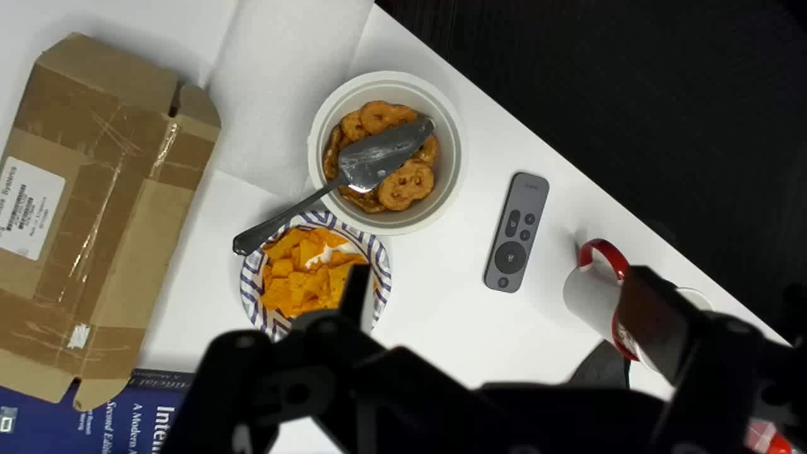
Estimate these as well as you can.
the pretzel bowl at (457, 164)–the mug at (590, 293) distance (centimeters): 21.8
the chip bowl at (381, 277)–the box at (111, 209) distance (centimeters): 26.5
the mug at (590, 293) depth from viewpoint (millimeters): 536
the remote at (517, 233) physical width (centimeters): 5.0
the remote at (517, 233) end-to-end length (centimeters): 14.7
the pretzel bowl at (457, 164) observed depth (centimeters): 49.4
